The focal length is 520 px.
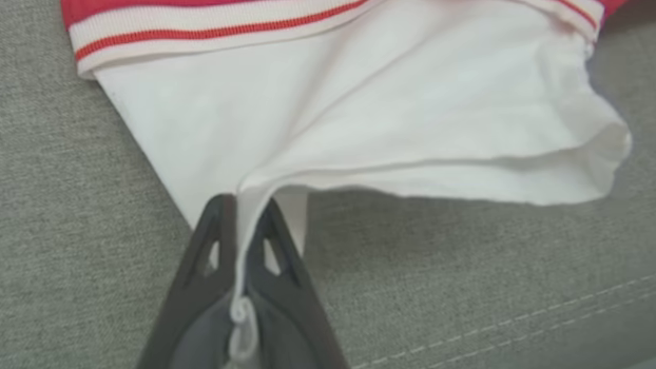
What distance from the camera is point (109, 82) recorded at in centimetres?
14.8

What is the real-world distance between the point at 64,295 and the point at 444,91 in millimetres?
118

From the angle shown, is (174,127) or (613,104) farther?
(613,104)

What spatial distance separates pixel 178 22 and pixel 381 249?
9.6 centimetres

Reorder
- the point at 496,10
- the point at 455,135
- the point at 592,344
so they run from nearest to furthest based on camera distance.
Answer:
1. the point at 455,135
2. the point at 496,10
3. the point at 592,344

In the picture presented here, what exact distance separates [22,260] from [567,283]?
0.566 feet

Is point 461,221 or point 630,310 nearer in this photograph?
point 461,221

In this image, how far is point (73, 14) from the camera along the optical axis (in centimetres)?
15.0

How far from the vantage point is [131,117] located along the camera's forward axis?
0.479 feet

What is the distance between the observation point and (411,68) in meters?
0.142

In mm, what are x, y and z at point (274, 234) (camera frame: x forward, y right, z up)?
(96, -10, -9)

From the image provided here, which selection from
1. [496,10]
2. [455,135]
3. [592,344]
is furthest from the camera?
[592,344]

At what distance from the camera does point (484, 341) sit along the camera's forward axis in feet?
0.578

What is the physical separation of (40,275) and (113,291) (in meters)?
0.021

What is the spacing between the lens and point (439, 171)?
0.133m

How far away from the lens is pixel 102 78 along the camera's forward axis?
0.148m

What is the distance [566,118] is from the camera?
0.490 feet

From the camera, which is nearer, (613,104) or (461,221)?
(461,221)

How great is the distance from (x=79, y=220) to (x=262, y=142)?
0.192ft

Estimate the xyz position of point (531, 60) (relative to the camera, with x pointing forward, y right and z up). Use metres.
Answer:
(0.153, 0.055, 0.034)

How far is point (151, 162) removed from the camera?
0.144 meters

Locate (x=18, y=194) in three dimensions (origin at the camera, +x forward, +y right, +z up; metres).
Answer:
(0.136, -0.090, -0.003)

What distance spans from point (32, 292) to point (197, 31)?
0.094 metres
